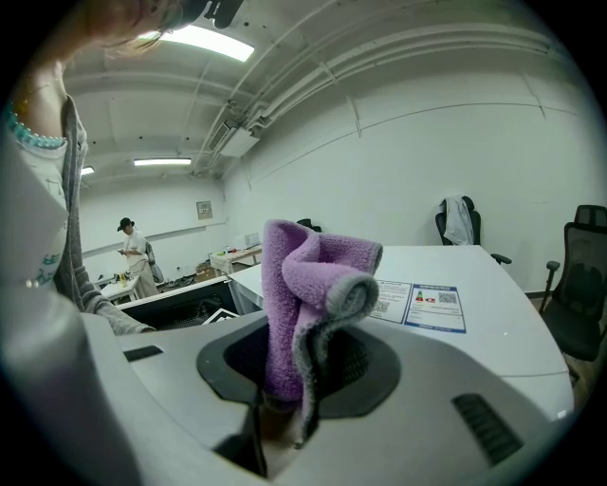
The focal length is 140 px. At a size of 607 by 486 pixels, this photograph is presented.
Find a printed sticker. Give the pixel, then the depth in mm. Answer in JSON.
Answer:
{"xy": [424, 305], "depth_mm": 96}

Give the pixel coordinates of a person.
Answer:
(134, 251)

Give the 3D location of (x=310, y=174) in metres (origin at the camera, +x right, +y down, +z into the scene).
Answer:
(0.095, -1.057, 2.136)

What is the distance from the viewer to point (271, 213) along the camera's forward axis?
2.897 m

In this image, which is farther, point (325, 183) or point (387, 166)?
point (325, 183)

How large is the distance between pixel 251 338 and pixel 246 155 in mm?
4072

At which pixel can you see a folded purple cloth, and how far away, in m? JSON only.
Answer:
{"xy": [309, 293], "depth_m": 0.063}

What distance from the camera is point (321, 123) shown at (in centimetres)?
181.5

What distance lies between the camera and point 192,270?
3.590m

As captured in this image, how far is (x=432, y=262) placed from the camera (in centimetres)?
16.6

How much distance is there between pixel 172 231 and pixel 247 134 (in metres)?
3.232

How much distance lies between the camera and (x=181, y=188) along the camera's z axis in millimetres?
3251

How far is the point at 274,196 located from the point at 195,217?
2.781 m

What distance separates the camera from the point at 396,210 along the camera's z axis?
148.0cm

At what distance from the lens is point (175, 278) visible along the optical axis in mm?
3232

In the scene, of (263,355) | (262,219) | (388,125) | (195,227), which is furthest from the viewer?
(195,227)

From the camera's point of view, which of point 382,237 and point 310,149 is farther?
point 310,149

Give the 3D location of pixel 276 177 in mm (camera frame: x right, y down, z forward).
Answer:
(-544, -1247, 2620)

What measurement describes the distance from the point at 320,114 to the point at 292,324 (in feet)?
8.710

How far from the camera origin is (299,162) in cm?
222.9
